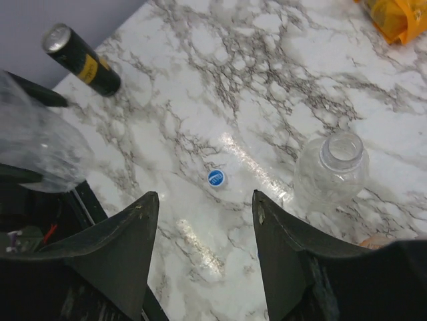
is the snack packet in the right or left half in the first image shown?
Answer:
right
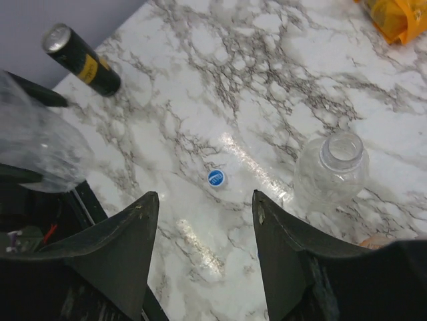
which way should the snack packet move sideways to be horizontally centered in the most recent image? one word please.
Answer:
left
